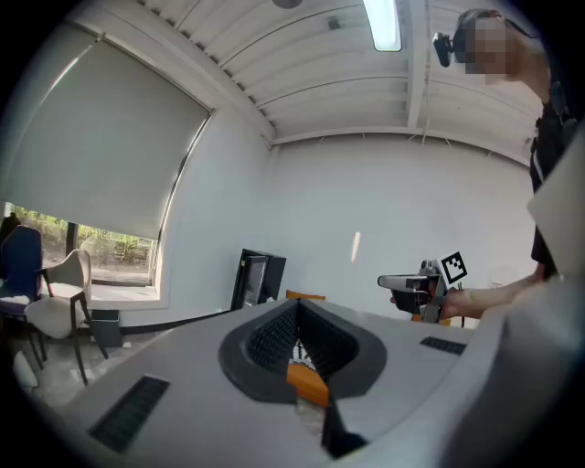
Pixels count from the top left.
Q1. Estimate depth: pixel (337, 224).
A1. I'd say 143.0 cm.

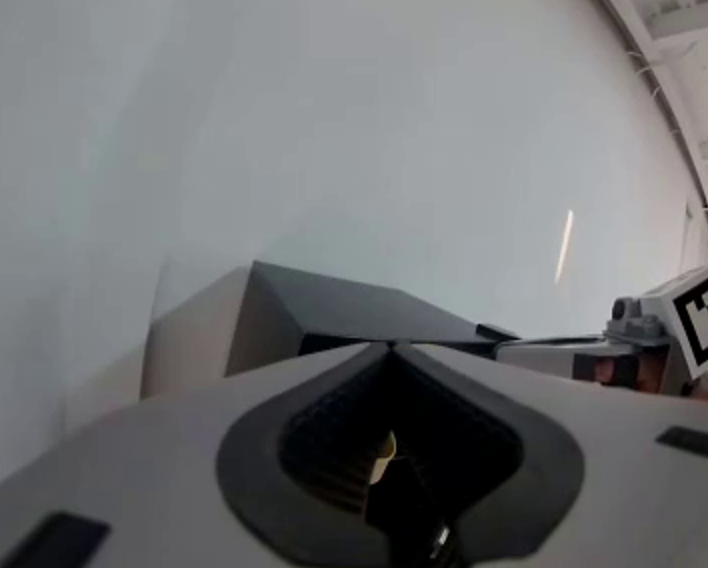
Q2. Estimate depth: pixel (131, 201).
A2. I'd say 45.5 cm.

